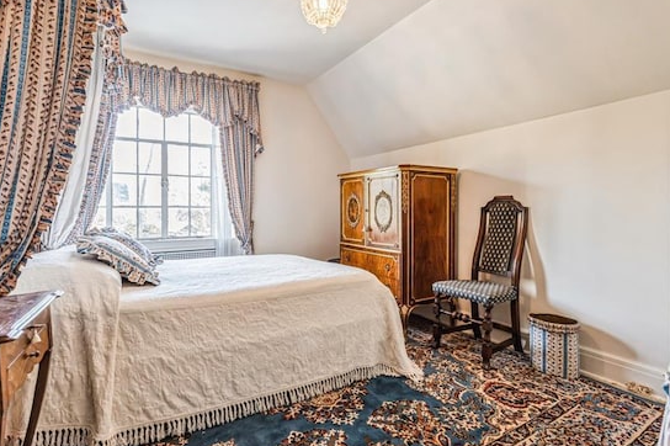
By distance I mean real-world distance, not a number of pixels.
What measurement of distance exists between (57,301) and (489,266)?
3013mm

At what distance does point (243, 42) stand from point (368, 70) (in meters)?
1.22

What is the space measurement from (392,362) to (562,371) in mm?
1169

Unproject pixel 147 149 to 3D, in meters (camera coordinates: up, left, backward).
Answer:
(0.75, 1.93, -3.79)

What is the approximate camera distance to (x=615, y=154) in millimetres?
2512

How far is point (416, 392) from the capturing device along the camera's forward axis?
2.26 meters

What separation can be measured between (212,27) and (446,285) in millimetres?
2930

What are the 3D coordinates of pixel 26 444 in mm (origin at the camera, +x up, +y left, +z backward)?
(-842, 1174, -1381)

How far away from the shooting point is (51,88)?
129cm

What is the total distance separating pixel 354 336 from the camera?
2.37 metres

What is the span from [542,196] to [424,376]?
5.61 feet

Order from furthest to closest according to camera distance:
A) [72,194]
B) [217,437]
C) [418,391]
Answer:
[72,194] → [418,391] → [217,437]

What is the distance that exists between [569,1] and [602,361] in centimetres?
237

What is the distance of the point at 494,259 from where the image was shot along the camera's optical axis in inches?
124

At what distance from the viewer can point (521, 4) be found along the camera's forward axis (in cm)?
238

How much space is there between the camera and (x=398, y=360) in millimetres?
2494

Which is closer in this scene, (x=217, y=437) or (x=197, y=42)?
(x=217, y=437)

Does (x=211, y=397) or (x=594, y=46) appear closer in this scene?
(x=211, y=397)

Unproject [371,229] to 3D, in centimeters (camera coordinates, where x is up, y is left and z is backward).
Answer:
(-7, -36, -364)

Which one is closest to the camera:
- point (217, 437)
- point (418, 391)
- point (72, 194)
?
point (217, 437)

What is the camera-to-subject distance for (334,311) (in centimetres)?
231

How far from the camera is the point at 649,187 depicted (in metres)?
2.35

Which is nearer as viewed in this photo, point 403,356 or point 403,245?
point 403,356
